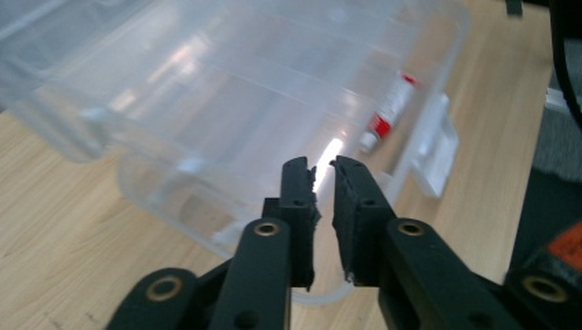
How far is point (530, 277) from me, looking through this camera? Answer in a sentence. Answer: The photo places point (530, 277) at a depth of 5.8 cm.
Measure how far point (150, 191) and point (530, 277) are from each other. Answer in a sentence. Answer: The straight-line distance between point (150, 191) and point (530, 277) is 32.4 cm.
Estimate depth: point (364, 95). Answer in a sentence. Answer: From where the picture was taken, point (364, 95) is about 36.8 cm away.
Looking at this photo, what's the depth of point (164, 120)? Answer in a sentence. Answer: The z-distance from the camera to point (164, 120) is 33.8 cm.
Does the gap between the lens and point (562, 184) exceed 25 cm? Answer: Yes
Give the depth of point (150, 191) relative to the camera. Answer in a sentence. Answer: The camera sees point (150, 191) at a depth of 31.5 cm.
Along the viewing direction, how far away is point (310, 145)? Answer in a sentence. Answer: In this image, the depth of point (310, 145) is roughly 33.5 cm.
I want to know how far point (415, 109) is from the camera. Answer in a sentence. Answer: The range from the camera to point (415, 109) is 35.0 cm.
